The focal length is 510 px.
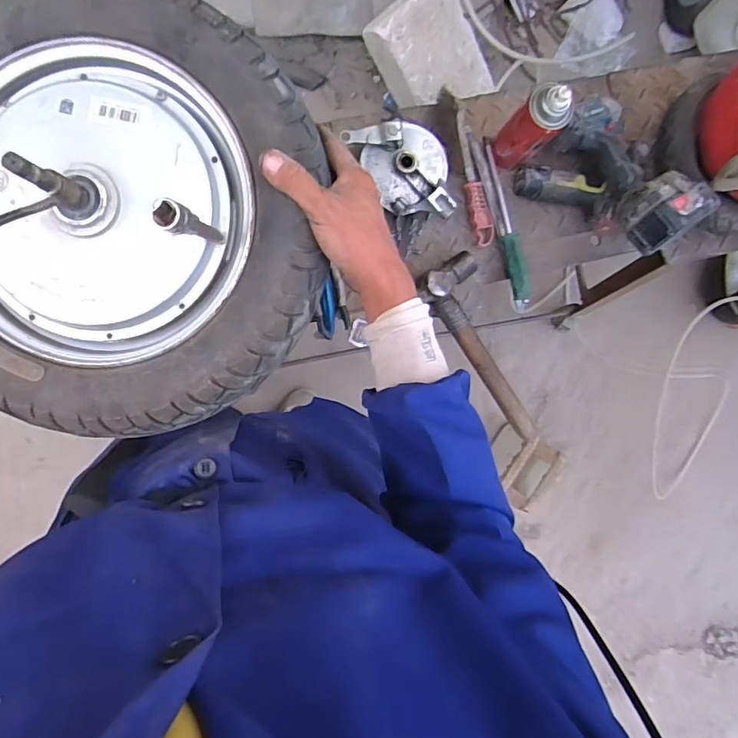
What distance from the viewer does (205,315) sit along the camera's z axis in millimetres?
437

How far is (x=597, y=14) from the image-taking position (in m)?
1.551

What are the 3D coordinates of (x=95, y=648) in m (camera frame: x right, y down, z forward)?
(-0.130, 0.133, 0.239)

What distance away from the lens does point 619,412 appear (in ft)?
5.495

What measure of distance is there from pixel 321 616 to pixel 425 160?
0.650m

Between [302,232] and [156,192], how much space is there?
127 mm

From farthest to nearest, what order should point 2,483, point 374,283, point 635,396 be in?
1. point 635,396
2. point 2,483
3. point 374,283

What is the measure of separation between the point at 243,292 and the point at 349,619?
0.277 metres

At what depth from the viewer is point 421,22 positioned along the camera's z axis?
121.1 centimetres

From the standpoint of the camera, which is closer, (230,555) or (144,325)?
(230,555)

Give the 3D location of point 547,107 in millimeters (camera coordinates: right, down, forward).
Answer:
(223, -327, 636)

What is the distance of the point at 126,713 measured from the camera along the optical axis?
0.586 ft

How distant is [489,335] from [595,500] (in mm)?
711

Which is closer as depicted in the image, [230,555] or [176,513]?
[230,555]

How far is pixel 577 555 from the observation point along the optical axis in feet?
6.224

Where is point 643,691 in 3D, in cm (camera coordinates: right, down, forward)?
(113.5, 133.4, 206.9)

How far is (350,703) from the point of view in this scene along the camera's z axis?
21.9 centimetres

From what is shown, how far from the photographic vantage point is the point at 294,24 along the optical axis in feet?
4.333

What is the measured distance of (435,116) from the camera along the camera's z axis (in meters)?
0.773

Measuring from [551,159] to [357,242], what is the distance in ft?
1.771

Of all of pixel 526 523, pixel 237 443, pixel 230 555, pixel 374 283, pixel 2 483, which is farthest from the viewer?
pixel 526 523

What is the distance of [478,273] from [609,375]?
1142 millimetres

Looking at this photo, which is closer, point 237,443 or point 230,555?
point 230,555
